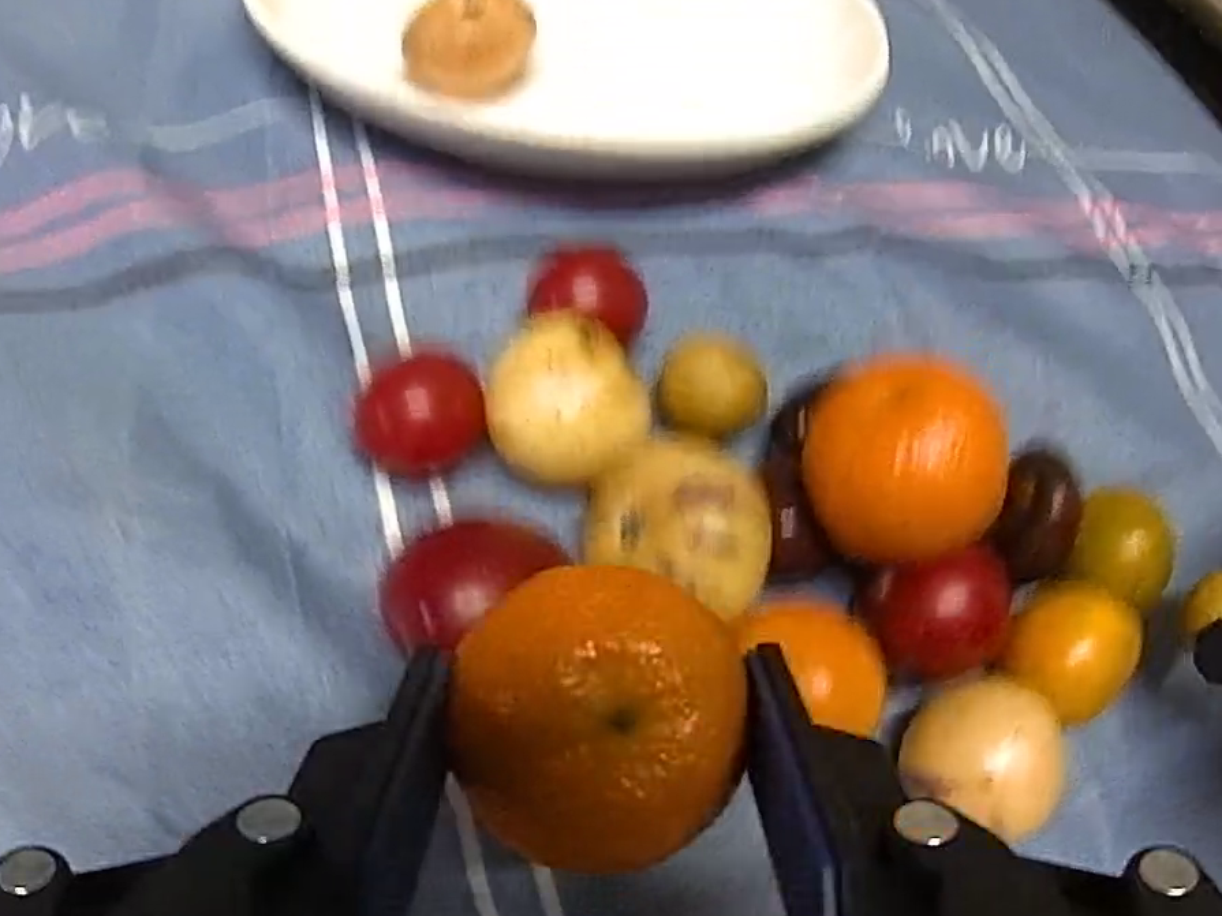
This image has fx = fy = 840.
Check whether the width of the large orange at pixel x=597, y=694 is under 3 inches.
yes
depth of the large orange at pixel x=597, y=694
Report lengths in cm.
about 9.9 centimeters
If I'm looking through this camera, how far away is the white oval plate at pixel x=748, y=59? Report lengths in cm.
about 30.8 centimeters
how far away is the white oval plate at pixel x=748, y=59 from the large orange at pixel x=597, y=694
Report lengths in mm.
about 286 millimeters
